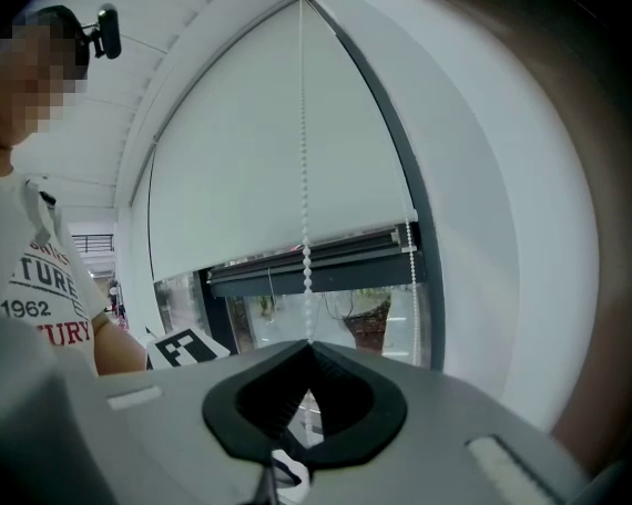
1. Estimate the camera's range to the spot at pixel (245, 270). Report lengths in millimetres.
565 mm
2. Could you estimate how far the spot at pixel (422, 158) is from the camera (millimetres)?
286 mm
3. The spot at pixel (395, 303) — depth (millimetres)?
420 mm
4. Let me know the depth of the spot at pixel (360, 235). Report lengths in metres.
0.396 m
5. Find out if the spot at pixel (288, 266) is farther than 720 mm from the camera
No
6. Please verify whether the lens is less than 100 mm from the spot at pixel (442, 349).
No
